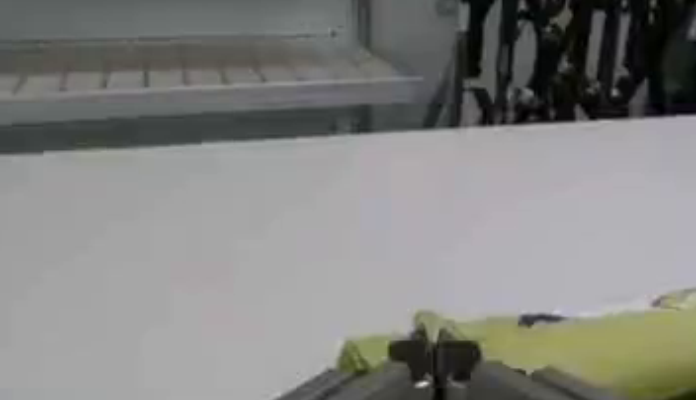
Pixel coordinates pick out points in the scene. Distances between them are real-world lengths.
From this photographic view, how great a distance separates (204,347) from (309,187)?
19.0 cm

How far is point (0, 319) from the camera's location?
34.0cm

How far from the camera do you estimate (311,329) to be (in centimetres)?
33.4

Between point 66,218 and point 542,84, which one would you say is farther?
point 542,84

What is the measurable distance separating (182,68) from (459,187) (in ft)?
2.23

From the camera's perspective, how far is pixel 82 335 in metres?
0.33

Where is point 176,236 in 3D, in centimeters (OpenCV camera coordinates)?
(-10.7, 2.3, 42.1)

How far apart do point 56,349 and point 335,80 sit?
72.7 centimetres

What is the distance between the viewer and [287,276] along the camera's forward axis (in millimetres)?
381

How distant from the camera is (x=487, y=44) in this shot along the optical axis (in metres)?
1.24

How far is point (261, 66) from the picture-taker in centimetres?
105.0

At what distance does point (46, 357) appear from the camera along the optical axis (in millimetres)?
314

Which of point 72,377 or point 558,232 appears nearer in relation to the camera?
point 72,377

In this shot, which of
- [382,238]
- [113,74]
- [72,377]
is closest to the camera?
[72,377]

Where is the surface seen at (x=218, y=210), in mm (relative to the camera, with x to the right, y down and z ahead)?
(-87, 7, 453)

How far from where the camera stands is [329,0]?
4.254 ft

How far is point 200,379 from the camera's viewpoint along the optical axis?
29.9 cm

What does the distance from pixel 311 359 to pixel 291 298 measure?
53 mm

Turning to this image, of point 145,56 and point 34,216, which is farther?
point 145,56

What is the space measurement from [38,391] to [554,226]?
1.021 feet

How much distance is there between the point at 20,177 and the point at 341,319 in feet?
0.99

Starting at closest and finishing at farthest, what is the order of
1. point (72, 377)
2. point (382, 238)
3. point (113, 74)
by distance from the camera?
point (72, 377) → point (382, 238) → point (113, 74)

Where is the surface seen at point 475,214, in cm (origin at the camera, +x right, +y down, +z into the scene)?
(8.8, 1.0, 44.3)
